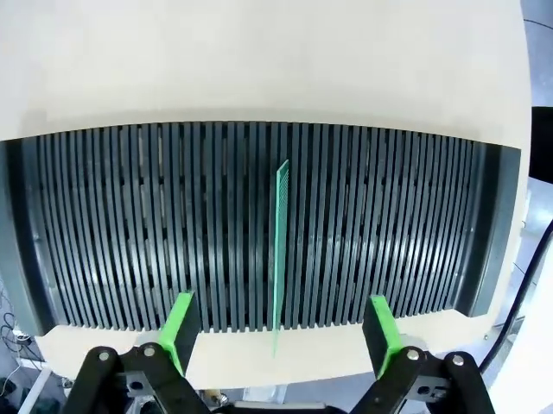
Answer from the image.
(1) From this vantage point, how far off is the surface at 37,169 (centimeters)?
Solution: Around 19.8 cm.
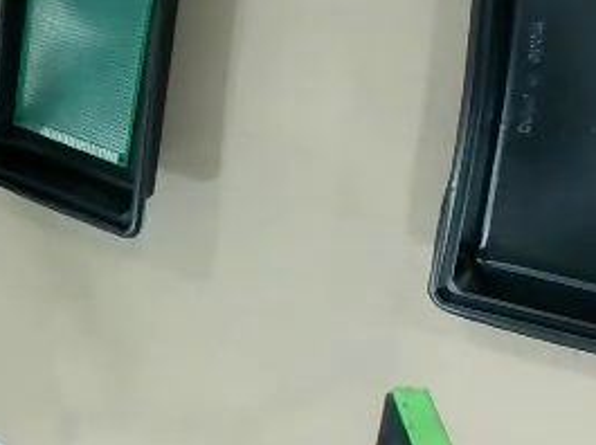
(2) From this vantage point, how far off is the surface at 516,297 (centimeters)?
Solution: Around 30.9 cm.
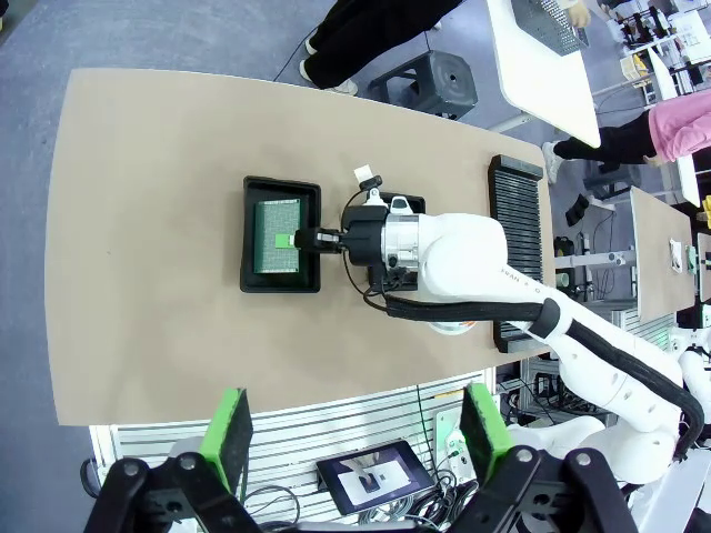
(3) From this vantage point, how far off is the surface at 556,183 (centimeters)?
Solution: Around 269.8 cm.
